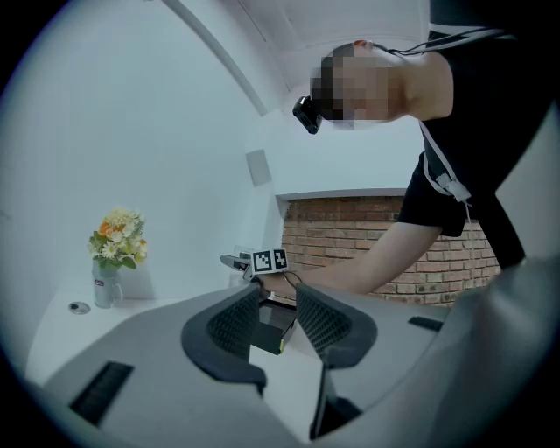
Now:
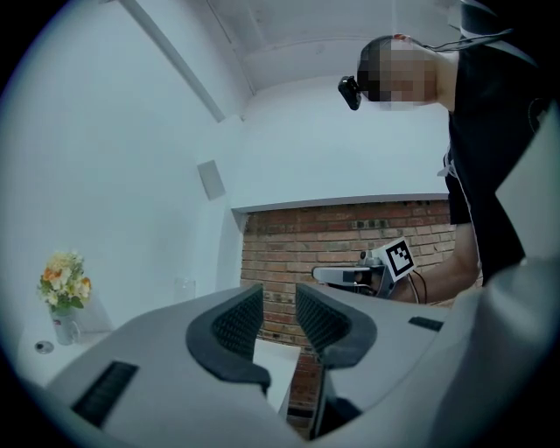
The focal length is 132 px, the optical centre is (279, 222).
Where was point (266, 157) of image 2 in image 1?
[308, 149]
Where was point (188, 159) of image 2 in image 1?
[237, 147]
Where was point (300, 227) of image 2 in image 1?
[340, 216]
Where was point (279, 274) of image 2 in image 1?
[317, 258]
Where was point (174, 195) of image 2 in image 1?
[225, 178]
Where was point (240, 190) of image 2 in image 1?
[284, 178]
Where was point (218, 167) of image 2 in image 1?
[266, 156]
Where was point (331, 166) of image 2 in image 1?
[371, 159]
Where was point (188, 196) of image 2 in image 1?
[236, 181]
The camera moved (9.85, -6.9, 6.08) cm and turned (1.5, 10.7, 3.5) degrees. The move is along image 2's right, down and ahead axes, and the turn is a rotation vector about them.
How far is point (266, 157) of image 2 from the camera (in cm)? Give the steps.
Match in image 1: (308, 149)
Lens distortion: too large to triangulate
Depth: about 81.8 cm
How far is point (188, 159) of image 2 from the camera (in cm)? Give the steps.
Match in image 1: (237, 147)
Lens distortion: too large to triangulate
Depth: about 64.8 cm
